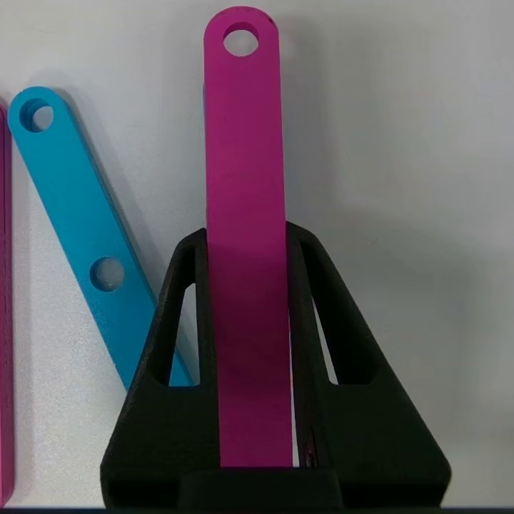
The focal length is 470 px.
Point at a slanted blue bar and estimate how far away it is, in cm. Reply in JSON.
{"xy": [74, 213], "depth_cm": 13.5}
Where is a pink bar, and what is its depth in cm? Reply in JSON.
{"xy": [242, 142], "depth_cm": 11.8}
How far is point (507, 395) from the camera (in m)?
0.130
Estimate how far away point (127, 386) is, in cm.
13.3
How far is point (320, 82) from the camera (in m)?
0.135
